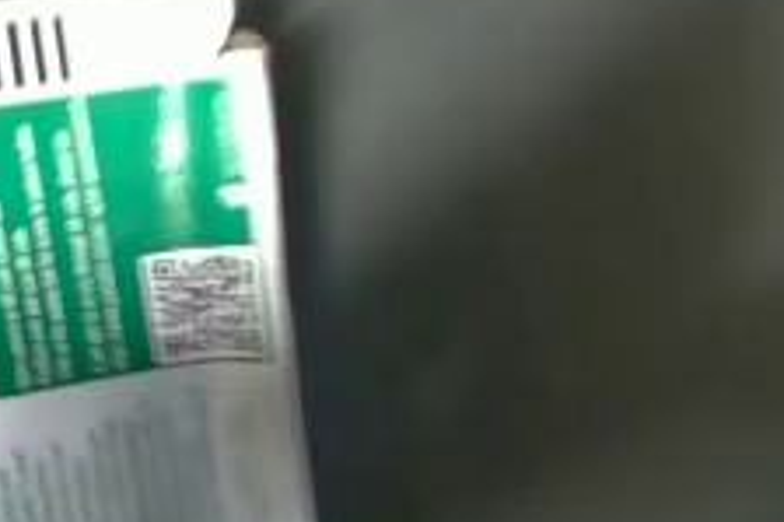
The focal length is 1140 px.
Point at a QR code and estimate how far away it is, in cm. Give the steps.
Pixel: (197, 282)
Edges: (149, 308), (261, 302)
Span in pixels = √((261 - 149)² + (308 - 302)²) = 112 px
True span ≈ 1.3 cm
Depth = focal length × true span / span in pixels = 1140 × 1.3 / 112 = 13.2 cm
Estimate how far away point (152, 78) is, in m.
0.129
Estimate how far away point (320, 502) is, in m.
0.165
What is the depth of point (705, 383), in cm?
17.9
